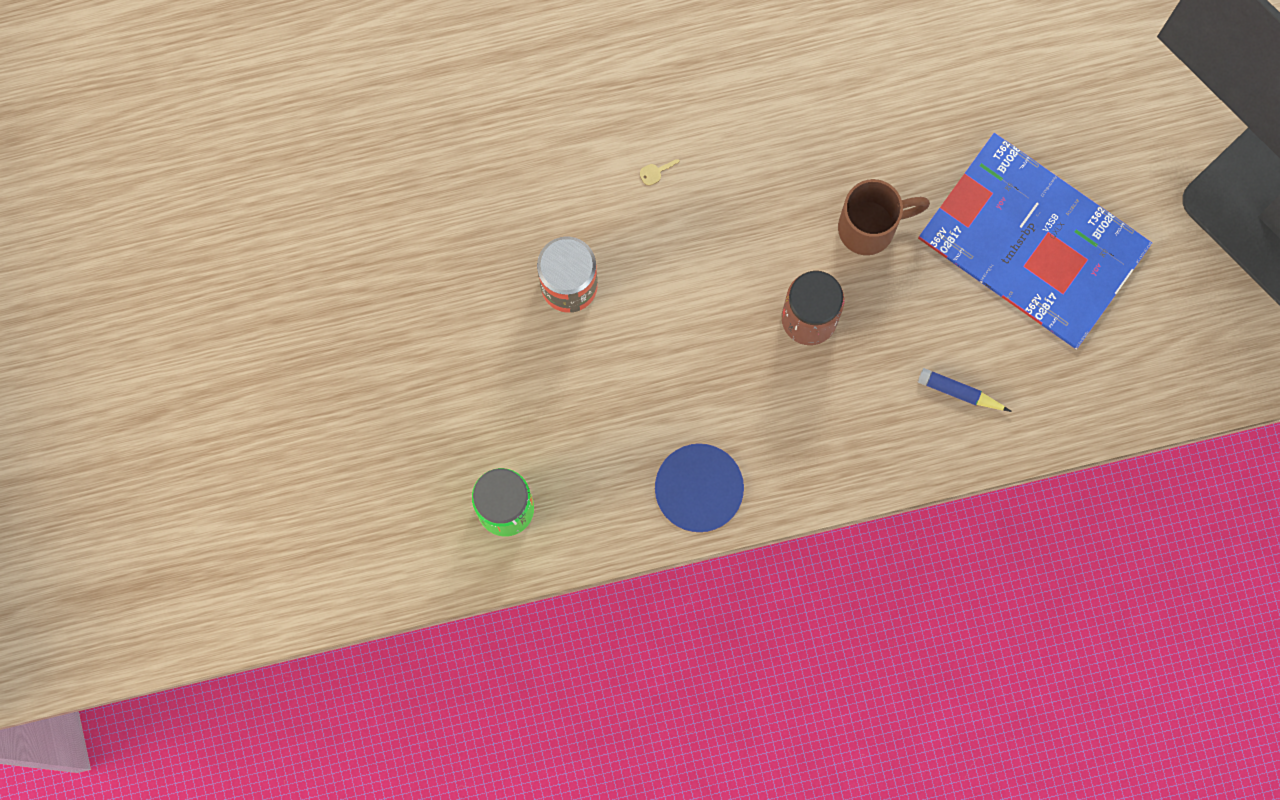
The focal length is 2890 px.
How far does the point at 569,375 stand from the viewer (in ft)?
10.95

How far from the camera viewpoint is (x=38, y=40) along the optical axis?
339.7 cm

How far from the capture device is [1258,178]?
3361 millimetres

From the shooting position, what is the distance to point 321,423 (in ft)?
10.92

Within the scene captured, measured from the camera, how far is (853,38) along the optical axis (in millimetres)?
3397

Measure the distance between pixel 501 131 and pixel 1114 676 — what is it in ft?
4.46

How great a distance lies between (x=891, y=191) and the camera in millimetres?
3271

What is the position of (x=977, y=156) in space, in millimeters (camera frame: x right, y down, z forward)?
(392, -283, 3365)

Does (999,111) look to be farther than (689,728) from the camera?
No

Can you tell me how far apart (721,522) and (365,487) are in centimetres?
41.0

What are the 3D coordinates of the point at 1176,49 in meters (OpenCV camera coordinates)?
(0.600, -0.392, 3.236)

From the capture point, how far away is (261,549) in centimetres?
330.7

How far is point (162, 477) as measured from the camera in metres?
3.32

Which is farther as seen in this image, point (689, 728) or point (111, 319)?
point (689, 728)

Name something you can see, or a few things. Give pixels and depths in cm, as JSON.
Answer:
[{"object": "can", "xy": [567, 274], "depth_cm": 323.0}, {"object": "marker", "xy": [958, 390], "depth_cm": 331.5}]

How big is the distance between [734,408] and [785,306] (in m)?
0.15

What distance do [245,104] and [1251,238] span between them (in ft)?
3.87

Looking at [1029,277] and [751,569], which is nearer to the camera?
[1029,277]
